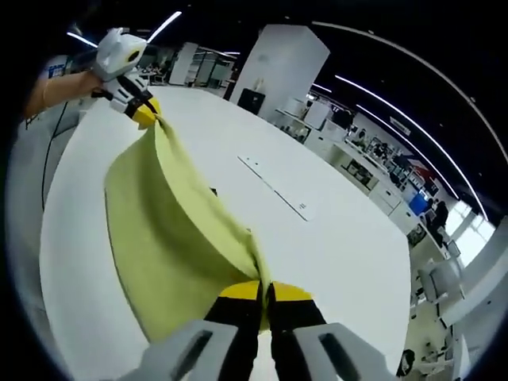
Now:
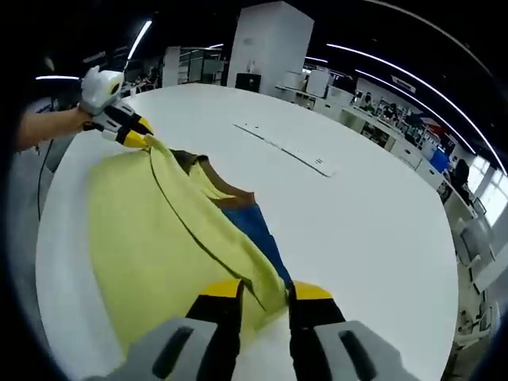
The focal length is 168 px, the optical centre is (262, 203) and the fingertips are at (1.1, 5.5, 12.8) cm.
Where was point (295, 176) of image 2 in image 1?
[282, 218]
